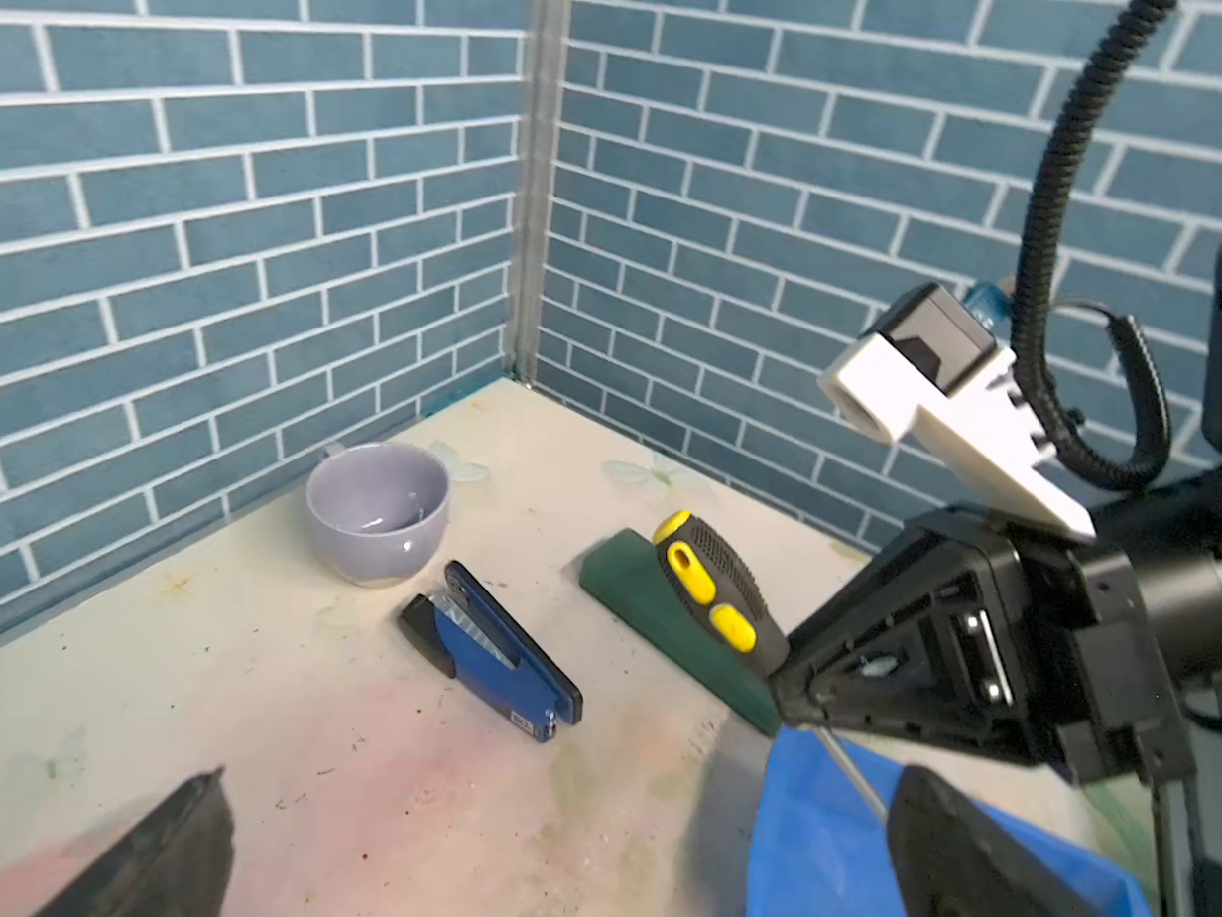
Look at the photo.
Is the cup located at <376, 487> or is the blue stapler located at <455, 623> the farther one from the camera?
Probably the cup.

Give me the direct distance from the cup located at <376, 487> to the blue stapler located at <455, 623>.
approx 153 mm

